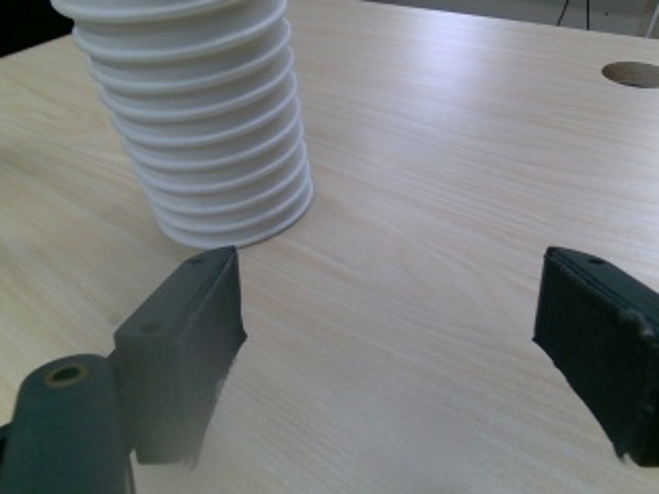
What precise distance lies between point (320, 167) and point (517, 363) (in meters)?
0.159

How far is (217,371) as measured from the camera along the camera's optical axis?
0.085m

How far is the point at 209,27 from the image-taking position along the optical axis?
0.522 feet

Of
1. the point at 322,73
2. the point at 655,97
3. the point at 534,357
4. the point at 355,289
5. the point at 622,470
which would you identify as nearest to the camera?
the point at 622,470

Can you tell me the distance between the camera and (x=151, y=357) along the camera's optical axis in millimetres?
67

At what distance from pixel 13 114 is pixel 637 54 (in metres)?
0.503

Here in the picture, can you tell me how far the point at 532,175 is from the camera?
245 mm

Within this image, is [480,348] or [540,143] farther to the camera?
[540,143]

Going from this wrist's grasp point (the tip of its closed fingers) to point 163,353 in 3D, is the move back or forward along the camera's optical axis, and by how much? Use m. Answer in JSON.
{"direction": "back", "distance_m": 0.045}

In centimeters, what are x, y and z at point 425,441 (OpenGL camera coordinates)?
(3.2, -6.5, -14.6)

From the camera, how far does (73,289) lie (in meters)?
0.214

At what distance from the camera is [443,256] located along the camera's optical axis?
20.6 cm

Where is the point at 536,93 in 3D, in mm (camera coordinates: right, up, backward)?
(149, 110, -313)

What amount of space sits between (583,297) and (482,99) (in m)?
0.266

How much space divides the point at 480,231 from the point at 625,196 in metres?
0.083

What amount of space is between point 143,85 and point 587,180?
223mm

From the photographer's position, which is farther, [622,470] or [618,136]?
[618,136]

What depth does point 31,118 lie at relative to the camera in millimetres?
356

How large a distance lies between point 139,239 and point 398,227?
134 millimetres

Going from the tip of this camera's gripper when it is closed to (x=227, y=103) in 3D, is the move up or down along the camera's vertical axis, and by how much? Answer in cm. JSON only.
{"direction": "up", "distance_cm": 6.5}

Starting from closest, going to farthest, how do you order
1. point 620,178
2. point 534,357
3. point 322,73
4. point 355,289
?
1. point 534,357
2. point 355,289
3. point 620,178
4. point 322,73

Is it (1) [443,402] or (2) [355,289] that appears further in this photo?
(2) [355,289]

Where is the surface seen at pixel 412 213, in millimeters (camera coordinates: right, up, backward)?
(44, 18, -231)

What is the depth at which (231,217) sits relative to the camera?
20.9 cm

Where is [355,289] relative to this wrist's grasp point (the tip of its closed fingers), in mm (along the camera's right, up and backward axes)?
(-2, -10, -85)

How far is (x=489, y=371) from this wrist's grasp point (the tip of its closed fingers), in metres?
0.077

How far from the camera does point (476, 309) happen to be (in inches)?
7.18
